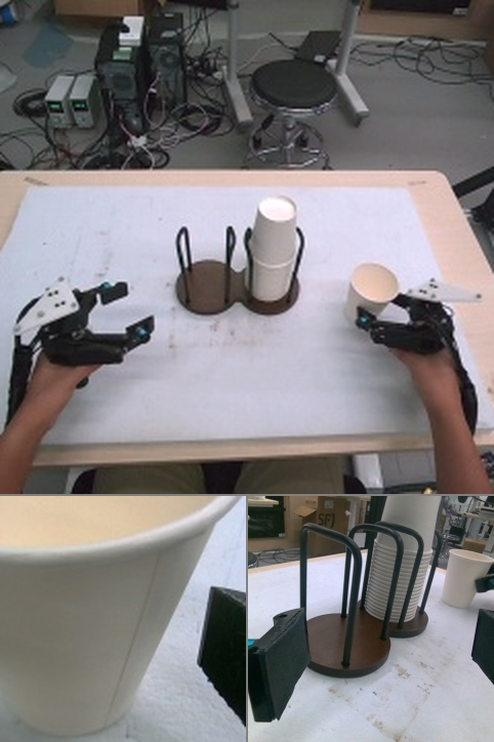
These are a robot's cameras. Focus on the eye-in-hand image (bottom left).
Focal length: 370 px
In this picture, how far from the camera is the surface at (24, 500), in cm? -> 10.7 centimetres, roughly.
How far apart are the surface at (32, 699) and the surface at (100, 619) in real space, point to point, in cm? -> My estimate is 4.1 centimetres.
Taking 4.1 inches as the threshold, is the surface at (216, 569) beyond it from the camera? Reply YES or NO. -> YES
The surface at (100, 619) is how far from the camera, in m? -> It's 0.069 metres away.
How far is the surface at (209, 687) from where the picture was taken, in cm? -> Somewhere near 13.8 centimetres.
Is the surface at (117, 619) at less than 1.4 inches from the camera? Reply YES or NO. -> NO
